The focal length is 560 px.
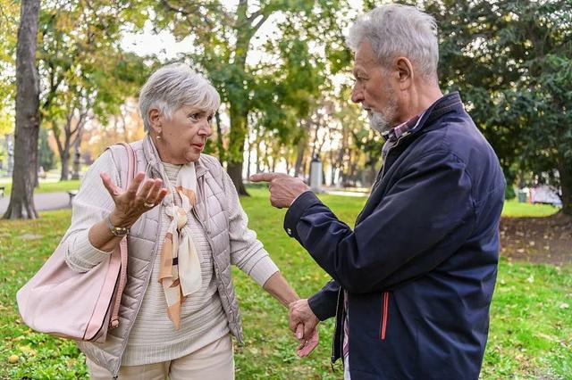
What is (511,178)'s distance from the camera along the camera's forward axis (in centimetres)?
1481

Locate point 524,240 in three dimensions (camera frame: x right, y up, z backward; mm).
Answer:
(5059, -1073, -11945)

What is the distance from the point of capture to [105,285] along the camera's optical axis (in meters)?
2.24

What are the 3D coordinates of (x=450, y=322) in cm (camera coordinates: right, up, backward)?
(52, -42, -178)

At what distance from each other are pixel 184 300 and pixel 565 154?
10.5 metres

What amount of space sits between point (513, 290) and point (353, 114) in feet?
94.2

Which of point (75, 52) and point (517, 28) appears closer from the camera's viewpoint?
point (517, 28)

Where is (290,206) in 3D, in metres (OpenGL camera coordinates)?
(0.02, -0.06, -2.02)

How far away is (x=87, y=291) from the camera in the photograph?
224 centimetres

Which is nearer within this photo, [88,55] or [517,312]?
[517,312]

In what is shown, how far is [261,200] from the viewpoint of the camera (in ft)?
69.4

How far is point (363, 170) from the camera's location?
194ft

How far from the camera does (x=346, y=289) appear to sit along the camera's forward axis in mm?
1867

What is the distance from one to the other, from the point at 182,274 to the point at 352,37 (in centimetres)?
120

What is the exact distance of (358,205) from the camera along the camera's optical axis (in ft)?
67.2

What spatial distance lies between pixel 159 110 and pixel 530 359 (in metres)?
4.36

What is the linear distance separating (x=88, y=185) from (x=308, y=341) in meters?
1.28

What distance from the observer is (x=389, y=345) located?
1.78 meters

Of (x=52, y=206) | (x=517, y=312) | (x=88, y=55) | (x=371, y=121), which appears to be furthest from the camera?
(x=52, y=206)

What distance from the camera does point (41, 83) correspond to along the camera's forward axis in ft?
63.8

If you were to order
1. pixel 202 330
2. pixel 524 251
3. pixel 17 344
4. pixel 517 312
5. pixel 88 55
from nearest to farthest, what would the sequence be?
pixel 202 330 < pixel 17 344 < pixel 517 312 < pixel 524 251 < pixel 88 55

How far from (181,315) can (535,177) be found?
13.8 metres

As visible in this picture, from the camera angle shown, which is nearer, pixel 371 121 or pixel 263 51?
pixel 371 121
